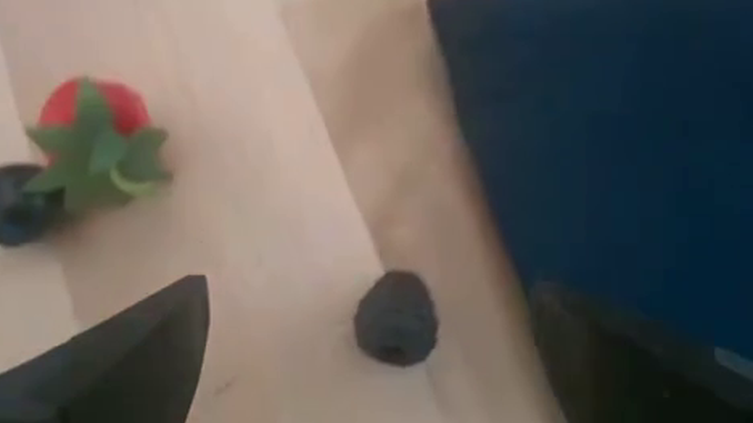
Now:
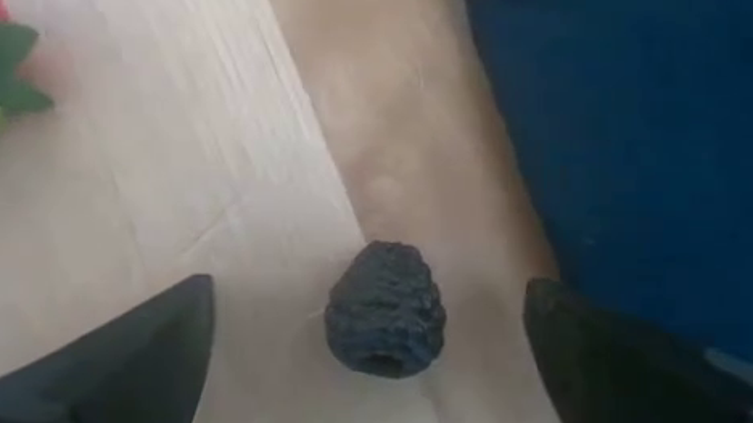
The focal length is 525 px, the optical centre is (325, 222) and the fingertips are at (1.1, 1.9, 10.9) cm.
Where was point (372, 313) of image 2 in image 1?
[385, 317]
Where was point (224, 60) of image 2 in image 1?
[285, 145]
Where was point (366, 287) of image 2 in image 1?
[382, 299]
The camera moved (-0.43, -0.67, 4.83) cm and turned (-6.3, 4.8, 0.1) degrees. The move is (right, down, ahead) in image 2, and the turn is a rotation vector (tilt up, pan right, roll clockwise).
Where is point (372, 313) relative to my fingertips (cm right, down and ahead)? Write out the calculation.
Same point in image 1: (385, 317)
Lens distortion: small
With the camera's turn undone = (385, 317) rotated by (6.3, -4.8, -0.1) degrees = (340, 258)
Disparity in y = 258 - 313 = -55 px
Pixels from centre = 258 - 222 = 36 px
Depth = (focal length · move down - pixels from centre · move ahead) / disparity = (525 · (-0.67) - 36 · 4.83) / (-55) = (-351.75 - 173.88) / (-55) = -525.63 / (-55) = 9.6 cm
Right of the camera = (x - centre x) · depth / focal length = (372 - 325) · 9.6 / 525 = 0.9 cm
Down from the camera = (y - centre y) · depth / focal length = (313 - 222) · 9.6 / 525 = 1.7 cm
Offset = (right, down, depth) - fingertips = (0.9, 1.7, 9.6) - (1.1, 1.9, 10.9) = (-0.2, -0.2, -1.3) cm
Between the fingers? yes
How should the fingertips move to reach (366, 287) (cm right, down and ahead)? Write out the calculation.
Same point in image 1: (382, 299)
Lens distortion: small
With the camera's turn undone = (382, 299) rotated by (6.3, -4.8, -0.1) degrees = (337, 240)
Disparity in y = 240 - 287 = -47 px
Pixels from centre = 240 - 222 = 18 px
Depth = (focal length · move down - pixels from centre · move ahead) / disparity = (525 · (-0.67) - 18 · 4.83) / (-47) = (-351.75 - 86.94) / (-47) = -438.69 / (-47) = 9.3 cm
Right of the camera = (x - centre x) · depth / focal length = (366 - 325) · 9.3 / 525 = 0.7 cm
Down from the camera = (y - centre y) · depth / focal length = (287 - 222) · 9.3 / 525 = 1.2 cm
Offset = (right, down, depth) - fingertips = (0.7, 1.2, 9.3) - (1.1, 1.9, 10.9) = (-0.4, -0.7, -1.6) cm
Between the fingers? maybe
